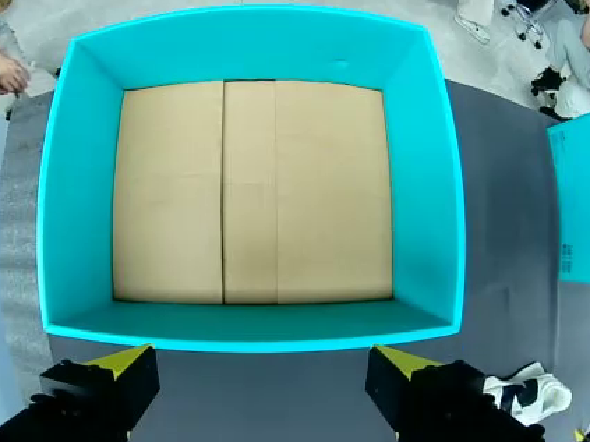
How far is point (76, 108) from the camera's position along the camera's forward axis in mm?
225

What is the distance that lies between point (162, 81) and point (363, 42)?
0.825ft

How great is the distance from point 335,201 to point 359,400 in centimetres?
27.0

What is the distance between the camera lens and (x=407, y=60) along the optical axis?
11.08 inches

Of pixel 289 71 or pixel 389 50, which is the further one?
pixel 289 71

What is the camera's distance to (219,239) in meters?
0.331

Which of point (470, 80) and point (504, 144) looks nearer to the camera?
point (504, 144)

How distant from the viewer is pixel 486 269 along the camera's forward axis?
37.6cm

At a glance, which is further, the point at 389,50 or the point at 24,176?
the point at 24,176

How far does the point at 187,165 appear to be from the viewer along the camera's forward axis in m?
0.334

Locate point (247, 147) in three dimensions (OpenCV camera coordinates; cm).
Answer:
(-5.6, -9.0, 34.5)

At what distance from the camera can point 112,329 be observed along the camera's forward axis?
0.199m

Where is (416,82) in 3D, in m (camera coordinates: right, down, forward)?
(0.133, -0.149, 0.274)

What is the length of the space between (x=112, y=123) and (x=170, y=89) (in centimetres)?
8.9

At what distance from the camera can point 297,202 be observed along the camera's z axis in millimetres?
347

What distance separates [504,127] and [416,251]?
1.060 feet

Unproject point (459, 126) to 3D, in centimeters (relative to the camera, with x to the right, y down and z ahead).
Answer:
(25.5, -14.7, 38.7)

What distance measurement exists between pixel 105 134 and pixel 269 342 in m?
0.303

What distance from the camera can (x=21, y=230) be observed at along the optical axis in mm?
308

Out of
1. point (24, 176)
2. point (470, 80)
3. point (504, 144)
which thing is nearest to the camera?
point (24, 176)

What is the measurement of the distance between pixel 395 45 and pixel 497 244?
0.323 metres

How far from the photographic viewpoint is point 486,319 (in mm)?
372

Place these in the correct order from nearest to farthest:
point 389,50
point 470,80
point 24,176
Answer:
point 389,50, point 24,176, point 470,80
